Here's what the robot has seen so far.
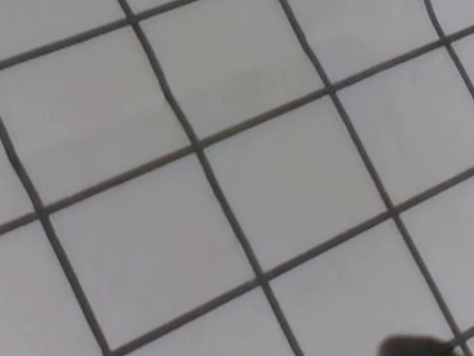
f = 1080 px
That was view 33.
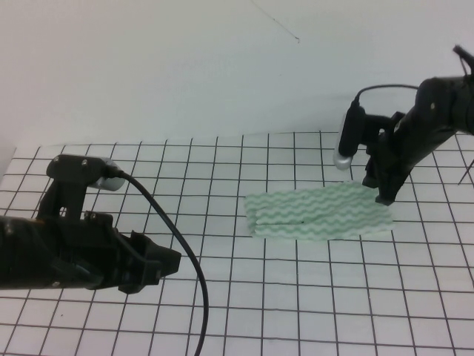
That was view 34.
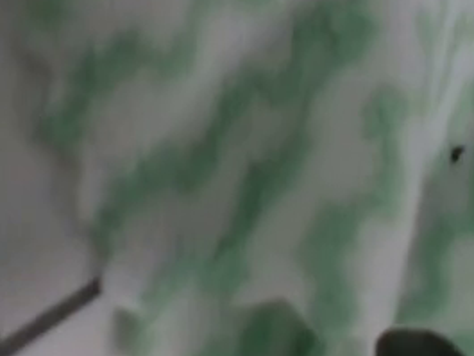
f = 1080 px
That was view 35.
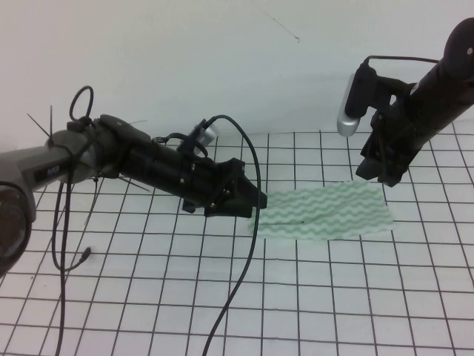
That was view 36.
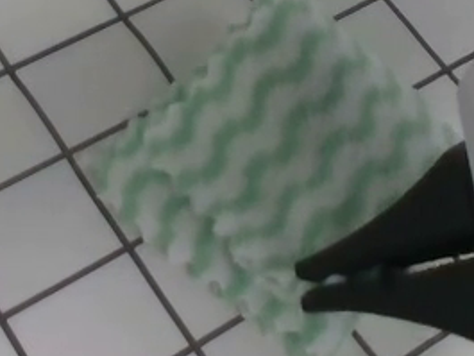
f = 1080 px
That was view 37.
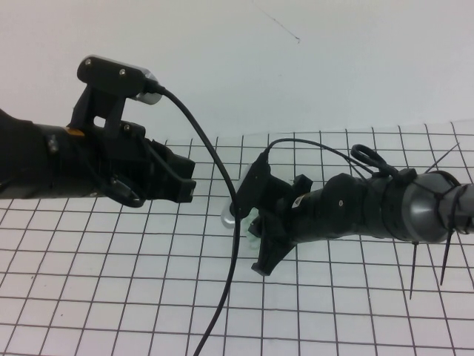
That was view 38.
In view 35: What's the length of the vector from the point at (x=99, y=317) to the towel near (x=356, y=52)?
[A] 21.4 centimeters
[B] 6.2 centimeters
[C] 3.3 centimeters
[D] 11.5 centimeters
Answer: [B] 6.2 centimeters
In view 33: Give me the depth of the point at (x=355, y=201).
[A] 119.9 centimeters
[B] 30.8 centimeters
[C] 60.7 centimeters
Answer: [B] 30.8 centimeters
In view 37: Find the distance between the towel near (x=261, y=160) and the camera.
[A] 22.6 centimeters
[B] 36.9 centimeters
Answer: [B] 36.9 centimeters
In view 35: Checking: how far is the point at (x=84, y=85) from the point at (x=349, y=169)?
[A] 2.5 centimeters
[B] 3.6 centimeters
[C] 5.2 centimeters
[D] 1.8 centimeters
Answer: [C] 5.2 centimeters
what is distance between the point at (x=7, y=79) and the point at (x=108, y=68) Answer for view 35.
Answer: 1.4 centimeters
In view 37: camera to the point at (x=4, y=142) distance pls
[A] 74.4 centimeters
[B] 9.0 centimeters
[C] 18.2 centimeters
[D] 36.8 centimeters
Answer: [D] 36.8 centimeters
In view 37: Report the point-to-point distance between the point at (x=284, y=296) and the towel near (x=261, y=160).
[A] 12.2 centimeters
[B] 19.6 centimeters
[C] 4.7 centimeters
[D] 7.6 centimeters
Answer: [C] 4.7 centimeters
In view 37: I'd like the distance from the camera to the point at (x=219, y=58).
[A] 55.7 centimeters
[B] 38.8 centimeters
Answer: [B] 38.8 centimeters
